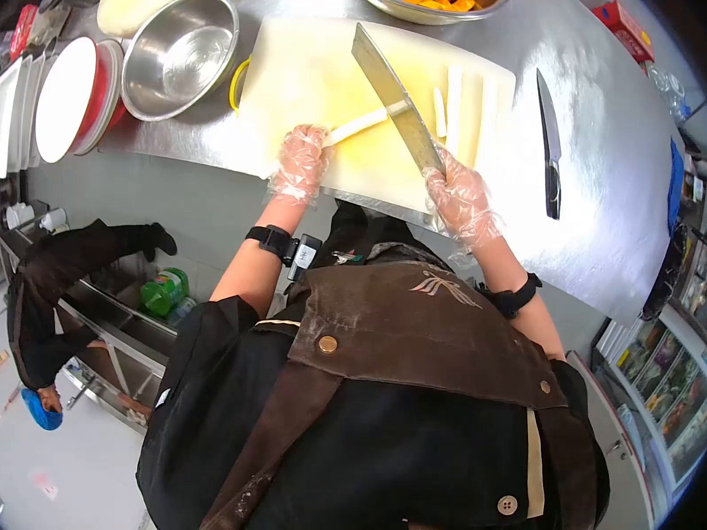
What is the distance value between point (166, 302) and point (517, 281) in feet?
5.244

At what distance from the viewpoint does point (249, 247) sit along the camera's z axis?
1.126ft

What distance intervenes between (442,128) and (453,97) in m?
0.063

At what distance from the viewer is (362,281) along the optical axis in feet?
0.794

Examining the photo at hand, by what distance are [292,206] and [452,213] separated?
22.0 centimetres

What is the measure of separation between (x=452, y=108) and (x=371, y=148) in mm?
160

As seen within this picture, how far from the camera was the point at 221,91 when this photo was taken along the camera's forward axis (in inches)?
15.01

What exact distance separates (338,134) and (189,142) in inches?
12.02

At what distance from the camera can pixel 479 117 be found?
0.380 metres

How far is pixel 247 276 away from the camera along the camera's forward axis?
0.316 m

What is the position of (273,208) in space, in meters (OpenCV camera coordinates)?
(-0.113, -0.083, 0.372)

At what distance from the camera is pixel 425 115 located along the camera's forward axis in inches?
15.43

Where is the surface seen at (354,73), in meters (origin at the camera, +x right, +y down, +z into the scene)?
(0.009, -0.321, 0.372)

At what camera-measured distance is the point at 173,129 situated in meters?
0.416

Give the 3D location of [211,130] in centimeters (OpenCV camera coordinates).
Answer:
(-26.6, -26.2, 42.2)

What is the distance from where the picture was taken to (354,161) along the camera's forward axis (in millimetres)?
439

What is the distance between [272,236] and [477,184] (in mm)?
269

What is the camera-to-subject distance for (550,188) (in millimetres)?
431
